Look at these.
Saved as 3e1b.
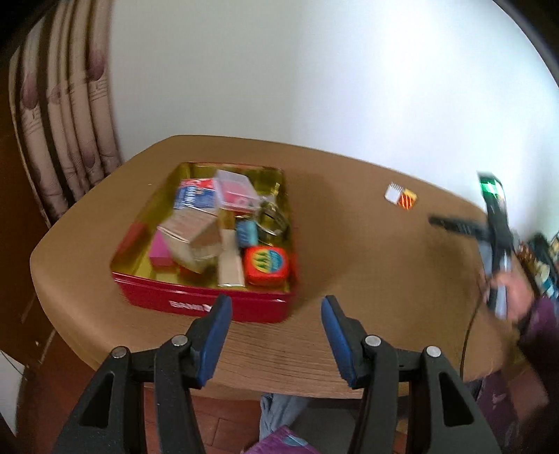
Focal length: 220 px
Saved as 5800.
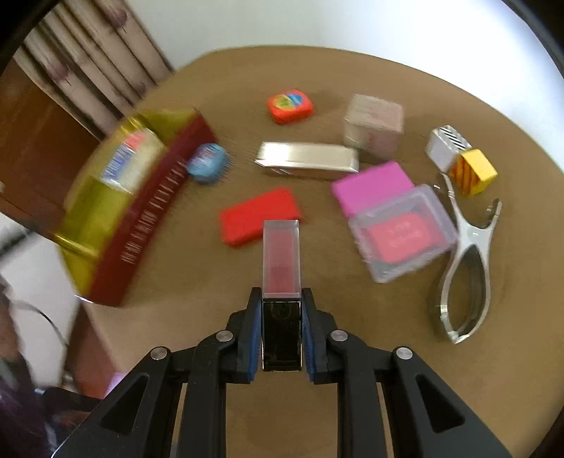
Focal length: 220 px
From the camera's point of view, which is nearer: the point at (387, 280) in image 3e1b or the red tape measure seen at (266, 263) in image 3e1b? I'd say the red tape measure seen at (266, 263) in image 3e1b.
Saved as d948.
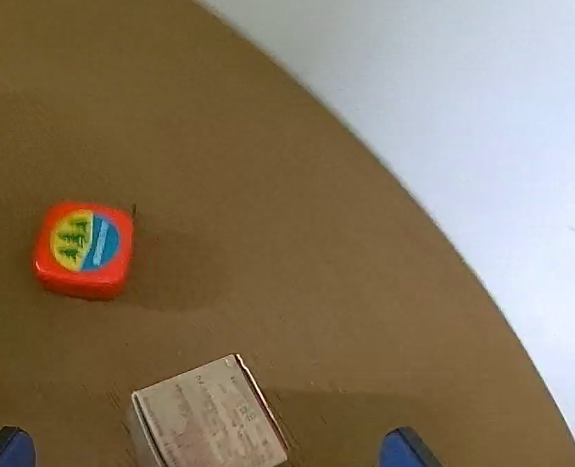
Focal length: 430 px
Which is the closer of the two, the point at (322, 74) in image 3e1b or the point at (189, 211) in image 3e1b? the point at (189, 211) in image 3e1b
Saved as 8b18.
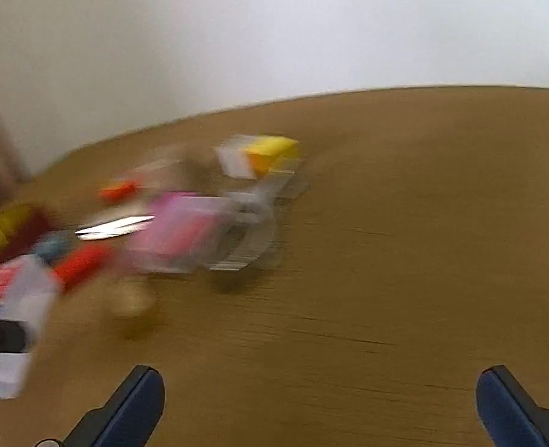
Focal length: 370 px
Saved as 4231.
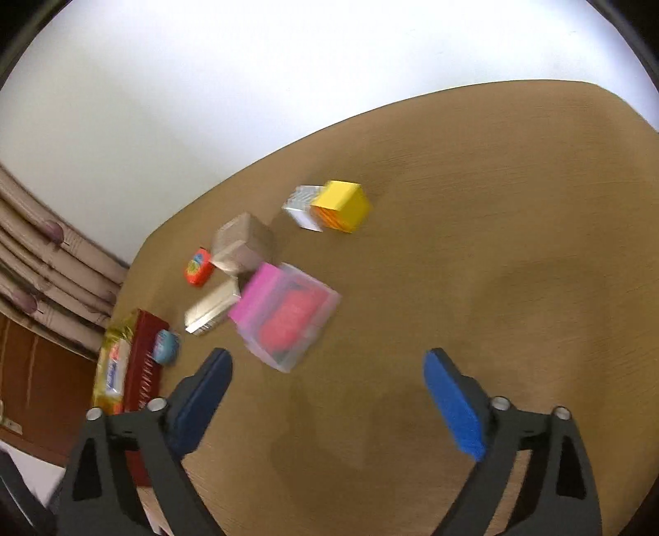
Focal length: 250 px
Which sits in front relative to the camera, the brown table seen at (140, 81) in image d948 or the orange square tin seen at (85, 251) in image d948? the orange square tin
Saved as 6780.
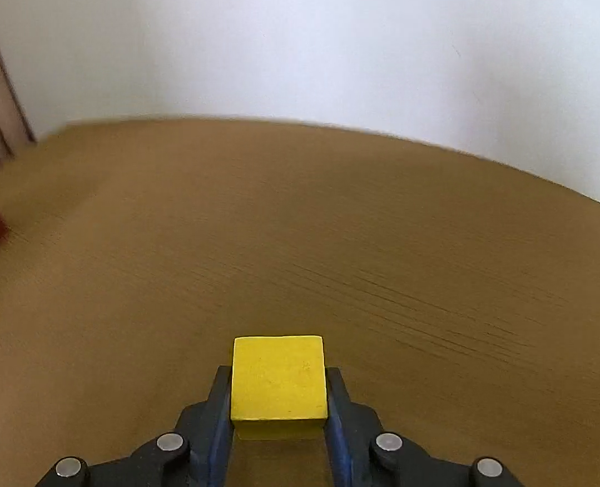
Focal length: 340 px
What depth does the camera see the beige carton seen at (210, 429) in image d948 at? Somewhere near 134 mm.
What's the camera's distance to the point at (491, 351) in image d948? It's roughly 272 mm from the lens.
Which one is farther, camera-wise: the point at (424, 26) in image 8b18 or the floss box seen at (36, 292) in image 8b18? The point at (424, 26) in image 8b18 is the more distant one.
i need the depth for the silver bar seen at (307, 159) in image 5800 It's roughly 176 mm from the lens.
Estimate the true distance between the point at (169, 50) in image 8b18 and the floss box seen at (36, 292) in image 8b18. ~467 mm
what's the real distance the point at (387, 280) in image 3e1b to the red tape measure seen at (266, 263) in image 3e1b About 166 mm apart.
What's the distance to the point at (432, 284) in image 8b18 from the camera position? Looks like 186 mm.
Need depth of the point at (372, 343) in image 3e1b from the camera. Around 70 mm.
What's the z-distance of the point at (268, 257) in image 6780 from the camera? That's 223 mm.
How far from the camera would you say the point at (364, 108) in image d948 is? It's 324 mm away.
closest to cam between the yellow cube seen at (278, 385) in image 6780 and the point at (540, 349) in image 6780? That's the yellow cube seen at (278, 385) in image 6780.
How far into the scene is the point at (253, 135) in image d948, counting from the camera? Maybe 299 mm.
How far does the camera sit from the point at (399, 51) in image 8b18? The point at (399, 51) in image 8b18 sits about 414 mm away.
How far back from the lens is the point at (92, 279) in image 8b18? Roughly 299 mm from the viewpoint.
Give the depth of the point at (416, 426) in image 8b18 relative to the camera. The point at (416, 426) in image 8b18 sits about 128 mm away.
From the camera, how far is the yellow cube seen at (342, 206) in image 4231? Maybe 180 mm.
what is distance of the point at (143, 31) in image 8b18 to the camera The camera is 533 mm from the point at (143, 31) in image 8b18.
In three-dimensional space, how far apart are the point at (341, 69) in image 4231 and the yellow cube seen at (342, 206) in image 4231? About 244 mm, straight-line.
